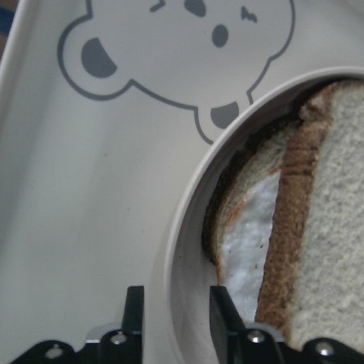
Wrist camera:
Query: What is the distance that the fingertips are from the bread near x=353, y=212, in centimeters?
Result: I estimate 12 centimeters.
